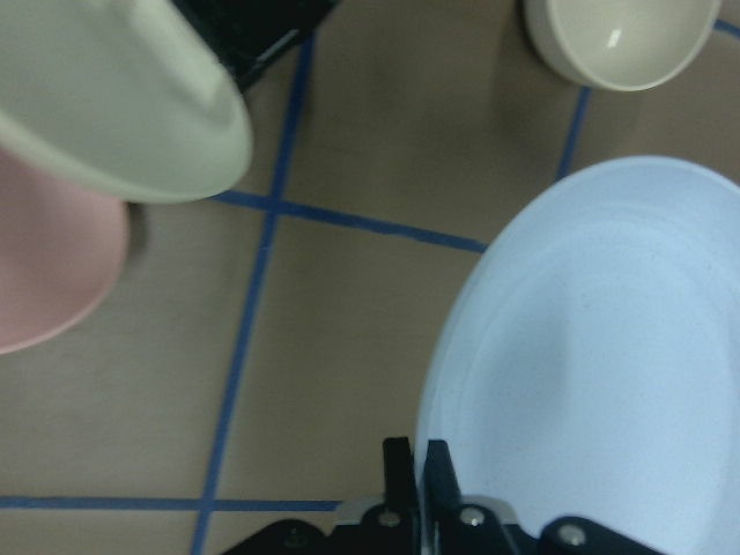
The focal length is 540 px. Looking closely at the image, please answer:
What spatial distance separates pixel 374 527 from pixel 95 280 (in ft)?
0.84

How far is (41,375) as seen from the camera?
370 millimetres

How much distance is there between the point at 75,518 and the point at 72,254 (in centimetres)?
21.2

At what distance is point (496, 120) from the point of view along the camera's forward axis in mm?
440

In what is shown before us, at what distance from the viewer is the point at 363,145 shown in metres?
0.41

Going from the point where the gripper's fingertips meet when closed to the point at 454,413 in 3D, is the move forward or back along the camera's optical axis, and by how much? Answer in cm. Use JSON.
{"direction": "forward", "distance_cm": 3.3}

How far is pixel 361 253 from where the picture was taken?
0.43 metres

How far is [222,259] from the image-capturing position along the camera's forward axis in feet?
1.29

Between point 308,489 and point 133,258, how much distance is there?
0.769 ft

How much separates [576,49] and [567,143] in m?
0.08

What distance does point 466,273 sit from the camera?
459 mm

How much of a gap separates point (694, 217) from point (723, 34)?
40.1 centimetres

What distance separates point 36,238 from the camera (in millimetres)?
309

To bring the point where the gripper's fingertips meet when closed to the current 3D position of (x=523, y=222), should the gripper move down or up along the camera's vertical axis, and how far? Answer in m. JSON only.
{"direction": "up", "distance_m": 0.077}

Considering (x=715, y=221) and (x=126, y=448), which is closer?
(x=715, y=221)

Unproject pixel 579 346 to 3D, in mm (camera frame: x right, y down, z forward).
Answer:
(82, 27, 214)

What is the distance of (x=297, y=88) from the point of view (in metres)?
0.39

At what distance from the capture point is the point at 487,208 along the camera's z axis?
1.486 feet

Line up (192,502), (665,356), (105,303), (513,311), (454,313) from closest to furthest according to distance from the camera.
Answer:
1. (454,313)
2. (513,311)
3. (665,356)
4. (105,303)
5. (192,502)

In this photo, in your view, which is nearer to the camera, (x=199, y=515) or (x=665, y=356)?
(x=665, y=356)

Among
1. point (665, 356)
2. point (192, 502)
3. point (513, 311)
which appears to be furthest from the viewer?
point (192, 502)

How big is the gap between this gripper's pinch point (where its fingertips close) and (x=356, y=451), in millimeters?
312

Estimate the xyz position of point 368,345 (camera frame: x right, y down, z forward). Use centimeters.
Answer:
(-0.4, 5.4, 44.3)

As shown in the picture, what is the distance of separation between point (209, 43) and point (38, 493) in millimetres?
336

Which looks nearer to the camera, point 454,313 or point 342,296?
point 454,313

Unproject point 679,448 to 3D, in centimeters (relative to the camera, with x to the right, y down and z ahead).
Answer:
(13.0, 7.2, 22.7)

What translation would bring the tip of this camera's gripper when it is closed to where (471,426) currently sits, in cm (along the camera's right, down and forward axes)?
(2.3, -0.4, 3.6)
